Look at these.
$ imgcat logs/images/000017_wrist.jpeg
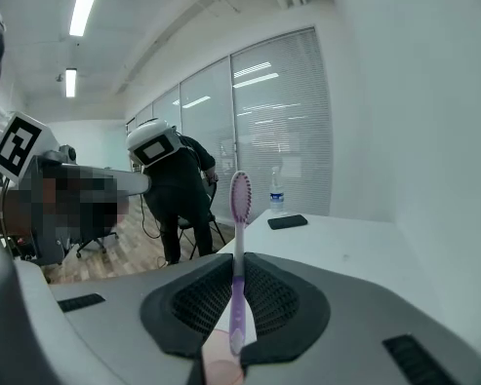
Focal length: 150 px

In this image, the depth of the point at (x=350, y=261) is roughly 0.33 m.
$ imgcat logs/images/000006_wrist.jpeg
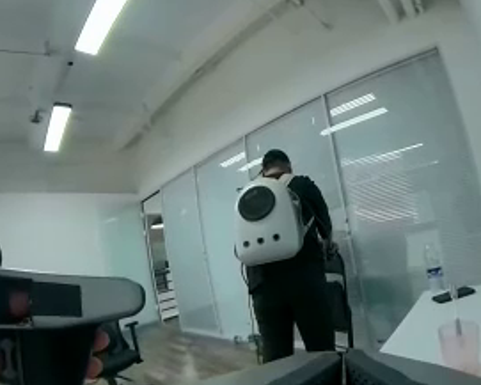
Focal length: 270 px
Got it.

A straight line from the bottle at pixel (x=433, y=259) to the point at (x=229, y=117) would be 2.88 m long.
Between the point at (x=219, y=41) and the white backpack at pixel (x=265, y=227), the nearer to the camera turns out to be the white backpack at pixel (x=265, y=227).
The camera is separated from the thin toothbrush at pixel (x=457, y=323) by 0.34 m.
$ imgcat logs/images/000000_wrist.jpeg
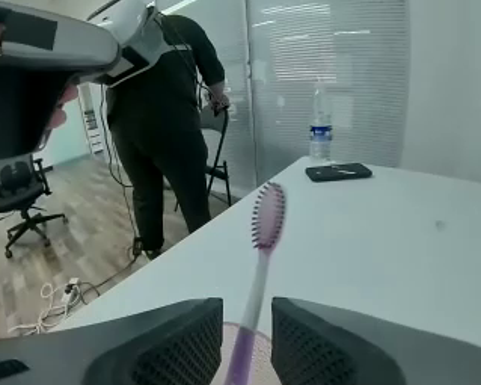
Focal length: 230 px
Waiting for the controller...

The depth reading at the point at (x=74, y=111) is 3.93 m.
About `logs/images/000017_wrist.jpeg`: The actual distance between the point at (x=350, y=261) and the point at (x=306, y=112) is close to 1.36 m.
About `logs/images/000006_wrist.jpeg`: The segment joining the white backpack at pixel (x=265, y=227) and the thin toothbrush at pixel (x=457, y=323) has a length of 0.85 m.
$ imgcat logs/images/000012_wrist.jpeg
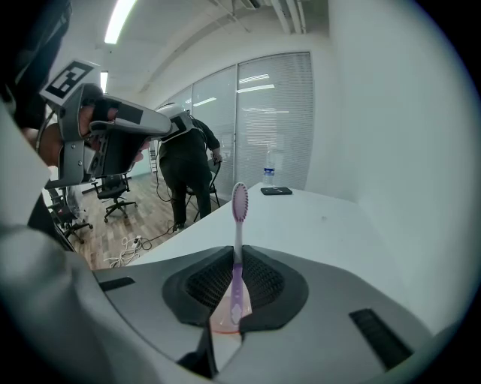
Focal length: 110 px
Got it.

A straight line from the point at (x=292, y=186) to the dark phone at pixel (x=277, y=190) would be 1.03 m long.
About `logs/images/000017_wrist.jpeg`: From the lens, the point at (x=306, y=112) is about 1.23 m away.
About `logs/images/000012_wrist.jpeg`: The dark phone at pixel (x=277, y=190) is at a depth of 0.55 m.
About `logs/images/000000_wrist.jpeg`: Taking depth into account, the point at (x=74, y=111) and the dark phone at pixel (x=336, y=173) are 5.22 m apart.
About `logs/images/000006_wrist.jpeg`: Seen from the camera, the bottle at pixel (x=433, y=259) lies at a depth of 0.81 m.
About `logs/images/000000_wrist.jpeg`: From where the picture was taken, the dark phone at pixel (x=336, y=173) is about 0.51 m away.
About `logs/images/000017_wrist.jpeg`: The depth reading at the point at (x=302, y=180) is 1.45 m.
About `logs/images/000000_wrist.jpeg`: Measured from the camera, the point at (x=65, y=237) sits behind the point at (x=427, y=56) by 0.83 m.
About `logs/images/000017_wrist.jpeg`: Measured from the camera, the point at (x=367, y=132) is 0.95 m away.
